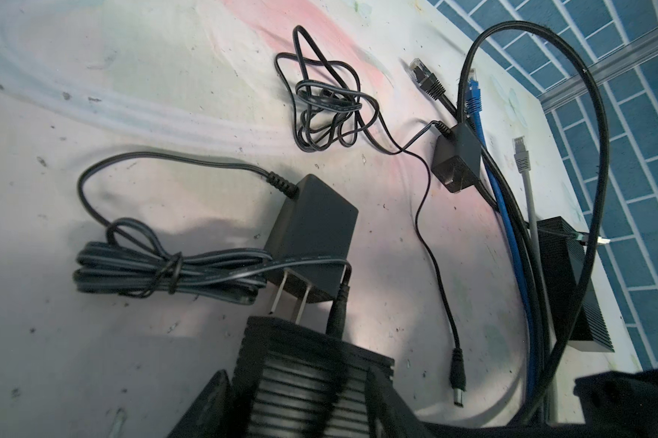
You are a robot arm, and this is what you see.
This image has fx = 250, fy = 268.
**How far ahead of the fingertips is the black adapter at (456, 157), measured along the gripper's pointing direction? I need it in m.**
~0.160 m.

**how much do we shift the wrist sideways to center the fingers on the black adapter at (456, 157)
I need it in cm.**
14.2 cm to the right.

